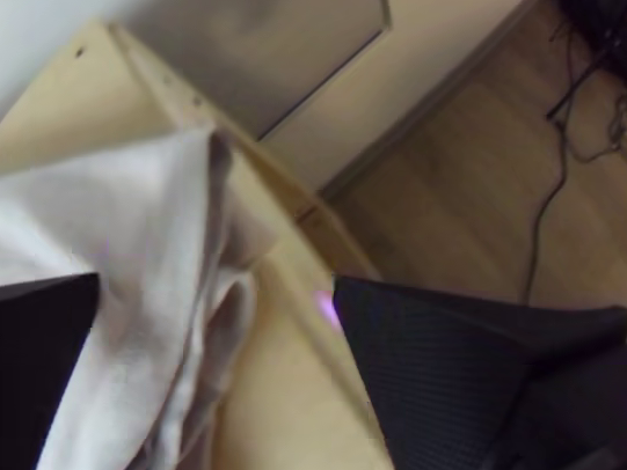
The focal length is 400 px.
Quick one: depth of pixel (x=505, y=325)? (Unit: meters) about 0.060 m
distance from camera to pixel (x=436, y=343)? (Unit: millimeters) about 73 mm
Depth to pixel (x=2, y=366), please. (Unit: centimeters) about 5.5 cm
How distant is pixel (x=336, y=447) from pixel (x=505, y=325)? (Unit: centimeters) about 9.6 cm
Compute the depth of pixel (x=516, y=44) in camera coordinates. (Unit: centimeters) about 97.7 cm
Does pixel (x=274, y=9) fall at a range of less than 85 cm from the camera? yep
